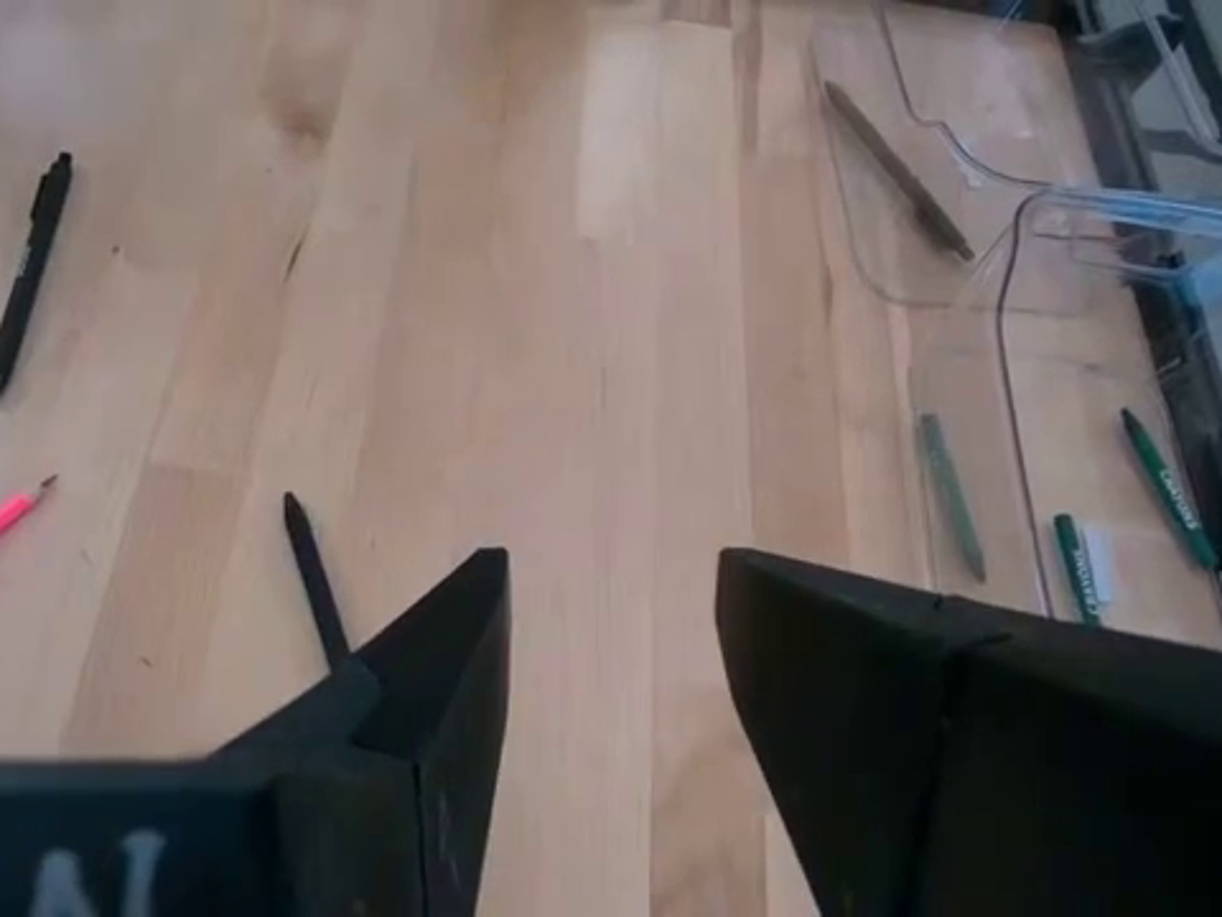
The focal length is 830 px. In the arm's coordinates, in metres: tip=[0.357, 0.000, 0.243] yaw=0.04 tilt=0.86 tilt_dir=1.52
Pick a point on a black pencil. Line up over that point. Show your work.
Black pencil: at (306, 556)
Going straight down, the gripper lands at: (511, 798)
Error right in the image ≈ -0.091 m
Error up in the image ≈ 0.096 m
Image right, in the arm's axes = (cos(yaw), sin(yaw)) = (cos(0.04), sin(0.04)) = (0.999, 0.040)
Image up, in the arm's axes = (-sin(yaw), cos(yaw)) = (-0.040, 0.999)
Move = error right × image right + error up × image up = -0.091 × (0.999, 0.040) + 0.096 × (-0.040, 0.999) = (-0.095, 0.092) m
Goal = tip + move = (0.357, 0.000) + (-0.095, 0.092) = (0.262, 0.092) m
Distance to move = √((-0.095)² + 0.092²) = 0.132 m
Lined up already (within 0.02 m)? 0.132 ≥ 0.02, so no
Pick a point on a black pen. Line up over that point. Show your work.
Black pen: at (57, 179)
Going straight down, the gripper lands at: (511, 798)
Error right in the image ≈ -0.245 m
Error up in the image ≈ 0.292 m
Image right, in the arm's axes = (cos(yaw), sin(yaw)) = (cos(0.04), sin(0.04)) = (0.999, 0.040)
Image up, in the arm's axes = (-sin(yaw), cos(yaw)) = (-0.040, 0.999)
Move = error right × image right + error up × image up = -0.245 × (0.999, 0.040) + 0.292 × (-0.040, 0.999) = (-0.256, 0.282) m
Goal = tip + move = (0.357, 0.000) + (-0.256, 0.282) = (0.101, 0.282) m
Distance to move = √((-0.256)² + 0.282²) = 0.381 m
Lined up already (within 0.02 m)? 0.381 ≥ 0.02, so no
